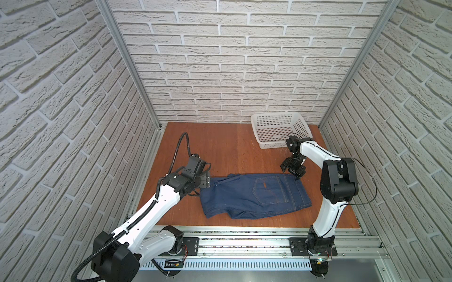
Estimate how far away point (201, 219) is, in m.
0.831
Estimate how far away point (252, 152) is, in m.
1.099
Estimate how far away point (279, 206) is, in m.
0.842
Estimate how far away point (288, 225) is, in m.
0.828
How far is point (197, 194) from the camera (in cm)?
68.9
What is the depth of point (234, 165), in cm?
102.4
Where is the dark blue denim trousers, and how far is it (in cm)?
(235, 196), 87.9 cm
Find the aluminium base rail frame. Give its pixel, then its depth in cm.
(222, 247), 76.6 cm
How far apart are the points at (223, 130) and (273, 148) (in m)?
0.369
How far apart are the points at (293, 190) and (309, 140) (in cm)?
30.8
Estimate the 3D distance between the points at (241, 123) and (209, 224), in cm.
73.2
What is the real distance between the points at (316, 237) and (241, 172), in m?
0.478
